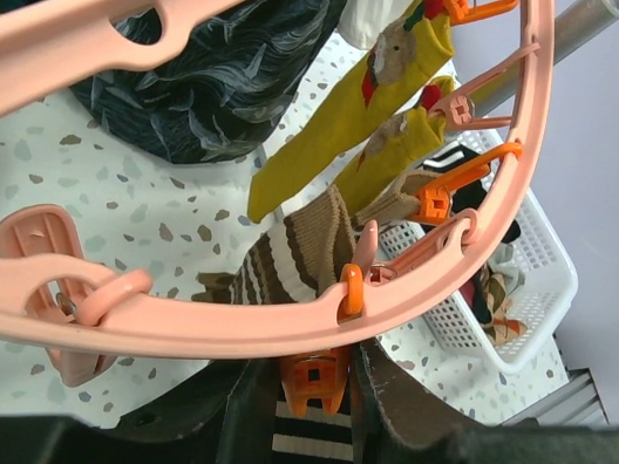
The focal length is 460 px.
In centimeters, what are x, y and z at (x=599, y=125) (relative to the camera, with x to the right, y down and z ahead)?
(45.8, -16.8, 69.7)

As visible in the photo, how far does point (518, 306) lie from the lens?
2.142 feet

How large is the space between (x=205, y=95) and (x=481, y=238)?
1.057ft

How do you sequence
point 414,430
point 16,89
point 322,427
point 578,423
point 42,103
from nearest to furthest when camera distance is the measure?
1. point 414,430
2. point 16,89
3. point 322,427
4. point 42,103
5. point 578,423

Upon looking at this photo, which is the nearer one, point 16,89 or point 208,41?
point 16,89

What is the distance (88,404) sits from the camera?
37.9cm

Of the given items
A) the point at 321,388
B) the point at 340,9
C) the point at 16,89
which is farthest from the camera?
the point at 340,9

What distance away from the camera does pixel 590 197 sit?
28.47 inches

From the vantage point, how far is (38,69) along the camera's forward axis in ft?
0.324

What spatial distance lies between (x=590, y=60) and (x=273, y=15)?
60.1cm

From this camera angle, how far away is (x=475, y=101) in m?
0.302

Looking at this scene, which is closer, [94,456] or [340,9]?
[94,456]

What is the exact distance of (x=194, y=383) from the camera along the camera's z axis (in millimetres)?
91

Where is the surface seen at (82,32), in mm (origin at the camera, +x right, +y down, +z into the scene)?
(-48, -42, 102)

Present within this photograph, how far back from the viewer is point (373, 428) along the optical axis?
7.5 centimetres

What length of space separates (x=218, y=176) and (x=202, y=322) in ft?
1.458

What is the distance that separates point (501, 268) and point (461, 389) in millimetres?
195

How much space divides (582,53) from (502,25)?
0.192m

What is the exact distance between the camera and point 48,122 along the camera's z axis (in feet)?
1.466

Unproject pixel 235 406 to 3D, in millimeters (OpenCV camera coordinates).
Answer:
(-13, 30, 79)

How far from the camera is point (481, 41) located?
891 millimetres

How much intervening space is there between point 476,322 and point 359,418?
0.473m

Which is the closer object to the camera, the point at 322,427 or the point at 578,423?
the point at 322,427
